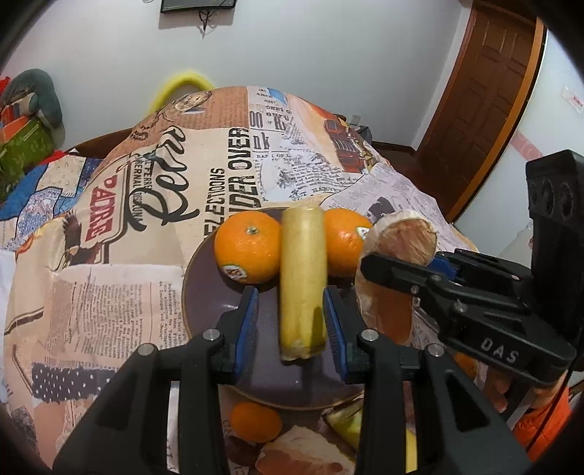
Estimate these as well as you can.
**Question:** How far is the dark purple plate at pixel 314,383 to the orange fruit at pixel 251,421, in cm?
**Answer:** Roughly 5.7 centimetres

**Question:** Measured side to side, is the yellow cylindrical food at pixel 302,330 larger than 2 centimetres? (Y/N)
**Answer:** Y

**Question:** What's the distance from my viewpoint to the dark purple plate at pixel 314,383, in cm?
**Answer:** Roughly 14.0 centimetres

